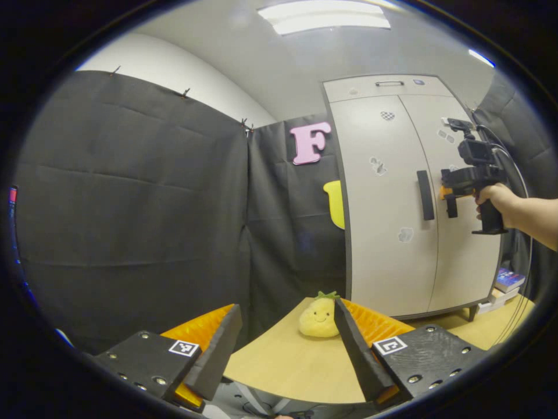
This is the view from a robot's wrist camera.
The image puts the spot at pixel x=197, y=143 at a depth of 0.975 meters.
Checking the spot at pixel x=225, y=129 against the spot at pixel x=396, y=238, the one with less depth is the spot at pixel x=396, y=238.
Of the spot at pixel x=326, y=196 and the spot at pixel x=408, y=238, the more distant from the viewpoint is the spot at pixel x=326, y=196.
